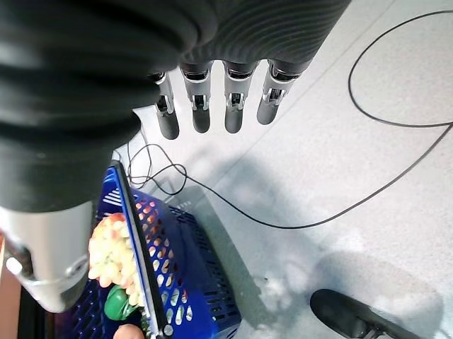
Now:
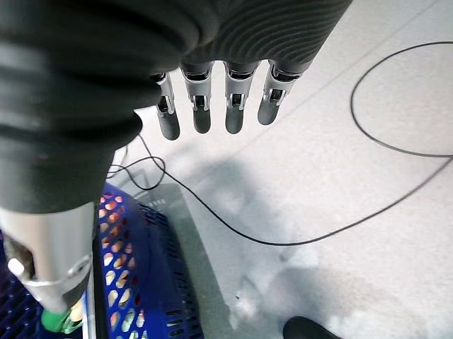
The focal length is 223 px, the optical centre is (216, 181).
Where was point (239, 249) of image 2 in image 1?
[262, 236]
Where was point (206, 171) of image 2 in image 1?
[223, 171]
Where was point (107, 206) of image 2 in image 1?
[144, 210]
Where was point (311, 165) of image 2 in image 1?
[318, 151]
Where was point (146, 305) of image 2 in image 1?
[187, 287]
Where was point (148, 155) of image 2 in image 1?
[170, 163]
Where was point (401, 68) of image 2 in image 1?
[394, 45]
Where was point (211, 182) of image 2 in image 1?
[229, 180]
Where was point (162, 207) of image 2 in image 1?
[189, 208]
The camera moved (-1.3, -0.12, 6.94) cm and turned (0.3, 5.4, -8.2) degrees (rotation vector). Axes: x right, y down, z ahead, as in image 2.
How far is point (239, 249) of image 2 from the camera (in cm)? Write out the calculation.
Match in image 1: (262, 236)
Lens distortion: small
Corrected for the turn = (262, 236) rotated by (-0.3, -5.4, 8.2) degrees = (232, 241)
Shift in y = 241 - 249 = -8 px, too small to triangulate
Depth by eye ≈ 57.7 cm
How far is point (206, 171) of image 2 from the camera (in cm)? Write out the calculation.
Match in image 1: (223, 171)
Lens distortion: small
Corrected for the turn = (223, 171) rotated by (-0.3, -5.4, 8.2) degrees = (203, 172)
Shift in x = 203 - 206 = -3 px, too small to triangulate
Depth by eye ≈ 72.4 cm
